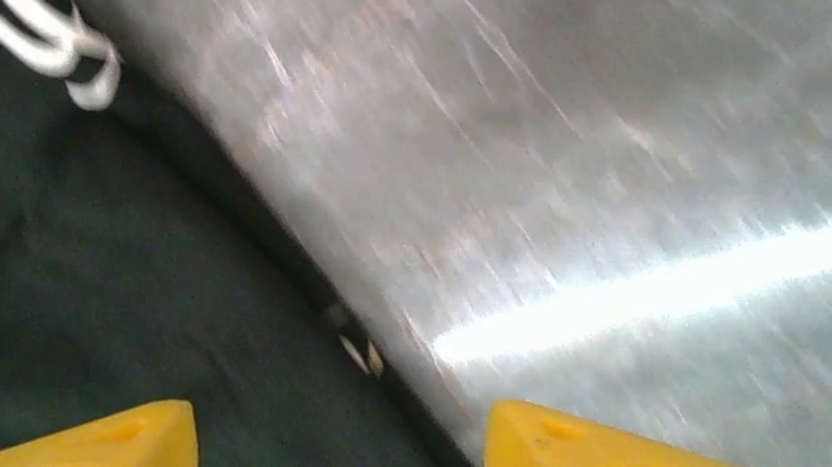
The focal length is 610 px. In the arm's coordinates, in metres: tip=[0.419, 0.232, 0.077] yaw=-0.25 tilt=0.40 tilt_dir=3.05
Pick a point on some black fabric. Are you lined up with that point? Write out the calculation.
Black fabric: pixel (13, 219)
Going straight down, the gripper lands at: (433, 242)
Offset right in the image ≈ -0.118 m
Offset up in the image ≈ -0.014 m (measured in the arm's xy plane; from this camera angle, the point appears above the landing spot)
Image right, in the arm's axes = (cos(yaw), sin(yaw)) = (cos(-0.25), sin(-0.25)) = (0.969, -0.247)
Image up, in the arm's axes = (-sin(yaw), cos(yaw)) = (0.247, 0.969)
Move = offset right × image right + offset up × image up = -0.118 × (0.969, -0.247) + (-0.014) × (0.247, 0.969) = (-0.118, 0.016) m
Target = tip + move = (0.419, 0.232) + (-0.118, 0.016) = (0.301, 0.248) m
Distance to move = √((-0.118)² + 0.016²) = 0.119 m
Lined up (within 0.02 m)? 0.119 ≥ 0.02, so no
